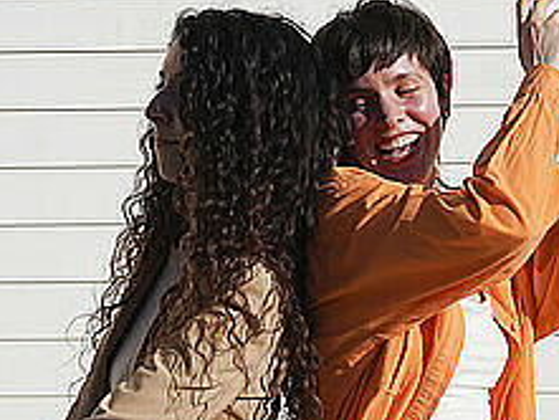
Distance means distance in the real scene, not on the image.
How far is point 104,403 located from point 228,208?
29 cm

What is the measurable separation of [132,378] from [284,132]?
374 mm

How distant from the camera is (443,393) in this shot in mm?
2508

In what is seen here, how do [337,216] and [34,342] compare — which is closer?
[337,216]

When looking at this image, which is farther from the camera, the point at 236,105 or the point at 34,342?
the point at 34,342

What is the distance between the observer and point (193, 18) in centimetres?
238

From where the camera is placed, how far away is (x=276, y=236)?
91.9 inches

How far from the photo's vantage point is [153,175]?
258 centimetres

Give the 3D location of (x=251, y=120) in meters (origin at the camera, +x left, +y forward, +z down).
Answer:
(0.04, 2.33, -0.11)

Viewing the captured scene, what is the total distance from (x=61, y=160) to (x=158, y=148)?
168cm

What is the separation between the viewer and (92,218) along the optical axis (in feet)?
13.3

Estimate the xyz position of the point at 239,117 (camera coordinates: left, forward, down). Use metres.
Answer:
(0.05, 2.33, -0.12)

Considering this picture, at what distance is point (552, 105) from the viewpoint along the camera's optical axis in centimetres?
239

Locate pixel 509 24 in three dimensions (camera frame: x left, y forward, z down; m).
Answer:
(-0.51, 4.05, -0.41)

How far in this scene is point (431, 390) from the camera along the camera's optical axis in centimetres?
248

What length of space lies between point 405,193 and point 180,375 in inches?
14.6

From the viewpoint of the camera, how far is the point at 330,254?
7.75ft

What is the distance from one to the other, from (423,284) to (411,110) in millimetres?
493

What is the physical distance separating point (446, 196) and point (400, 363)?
11.2 inches

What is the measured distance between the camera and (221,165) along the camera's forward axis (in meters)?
2.32

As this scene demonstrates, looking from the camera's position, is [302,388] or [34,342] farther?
[34,342]
